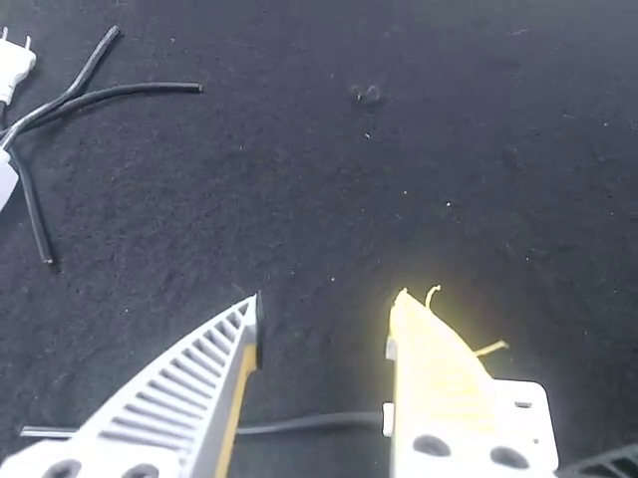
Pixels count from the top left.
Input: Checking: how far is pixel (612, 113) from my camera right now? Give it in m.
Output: It's 0.274 m away.
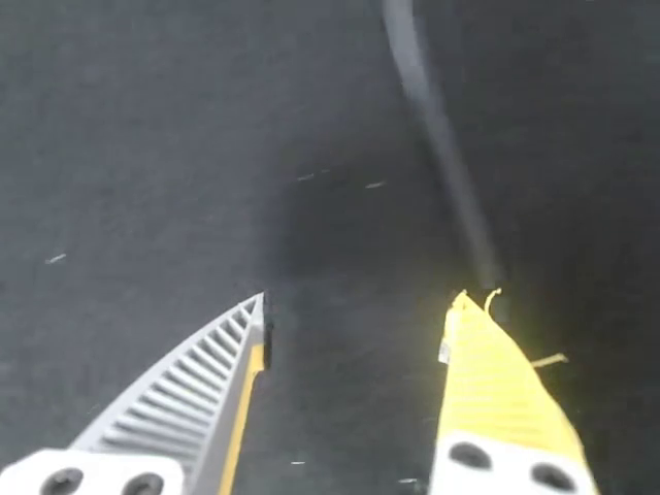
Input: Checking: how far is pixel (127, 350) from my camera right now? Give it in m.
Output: It's 0.141 m away.
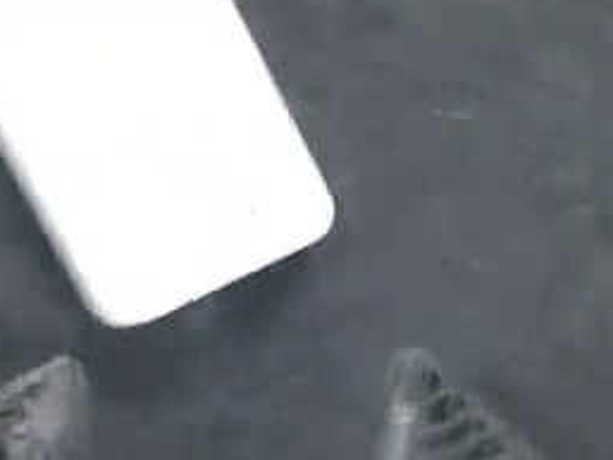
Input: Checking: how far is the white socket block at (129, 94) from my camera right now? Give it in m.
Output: It's 0.138 m away.
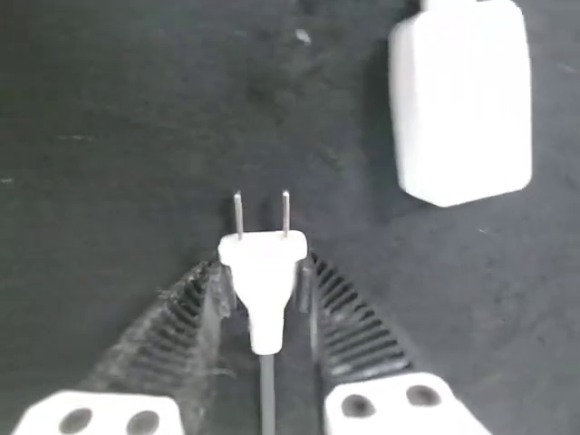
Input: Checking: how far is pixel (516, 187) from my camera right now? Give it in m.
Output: It's 0.112 m away.
